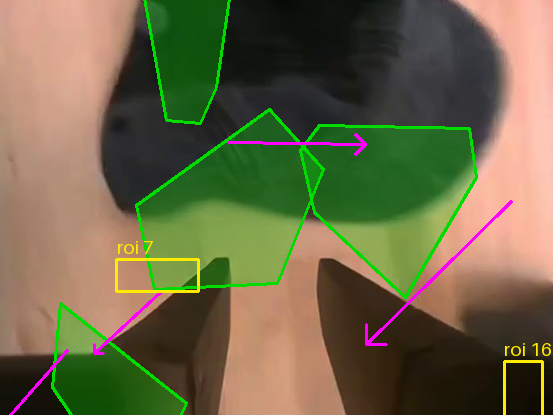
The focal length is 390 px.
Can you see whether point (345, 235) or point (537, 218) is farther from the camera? point (537, 218)
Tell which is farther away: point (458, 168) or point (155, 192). point (458, 168)
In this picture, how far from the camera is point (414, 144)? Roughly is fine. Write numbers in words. twenty-one centimetres
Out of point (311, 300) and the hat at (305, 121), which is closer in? the hat at (305, 121)
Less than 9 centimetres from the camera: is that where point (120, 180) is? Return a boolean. false
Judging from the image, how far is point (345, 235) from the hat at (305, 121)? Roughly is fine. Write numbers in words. eight centimetres
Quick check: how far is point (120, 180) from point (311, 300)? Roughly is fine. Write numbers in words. thirteen centimetres
